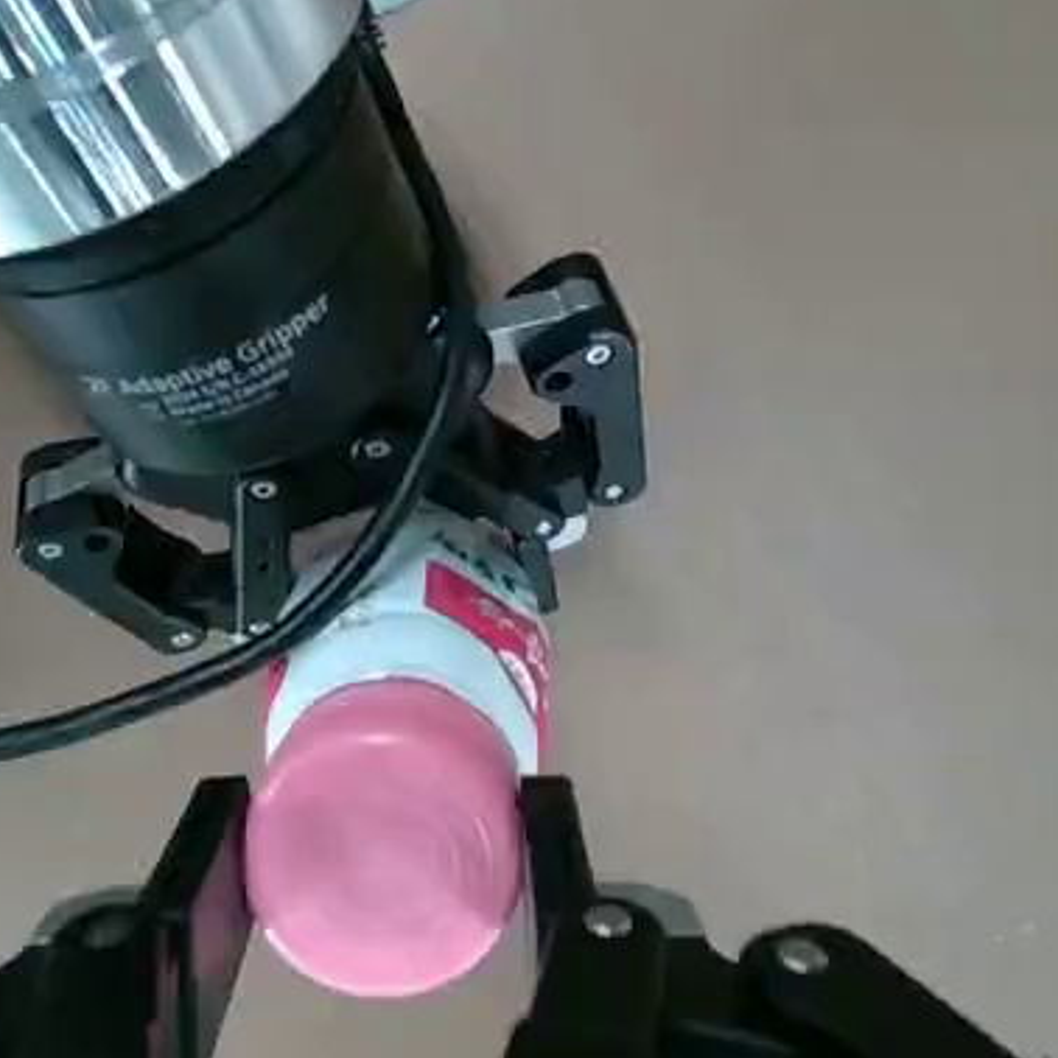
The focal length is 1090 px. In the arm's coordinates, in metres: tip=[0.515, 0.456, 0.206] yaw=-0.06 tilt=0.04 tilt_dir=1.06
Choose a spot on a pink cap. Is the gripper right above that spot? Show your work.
Pink cap: pixel (384, 860)
Where the gripper would land: (392, 820)
Gap right in the picture ~ -0.001 m
Gap up in the picture ~ -0.002 m
Picture right, in the arm's axes = (cos(yaw), sin(yaw)) = (cos(-0.06), sin(-0.06)) = (0.998, -0.060)
Picture up, in the arm's axes = (-sin(yaw), cos(yaw)) = (0.060, 0.998)
Move = gap right * picture right + gap up * picture up = -0.001 * (0.998, -0.060) + (-0.002) * (0.060, 0.998) = (-0.001, -0.002) m
Target = tip + move = (0.515, 0.456) + (-0.001, -0.002) = (0.514, 0.454) m
Distance to move = sqrt((-0.001)**2 + (-0.002)**2) = 0.002 m
Lined up (within 0.02 m)? 0.002 < 0.02, so yes
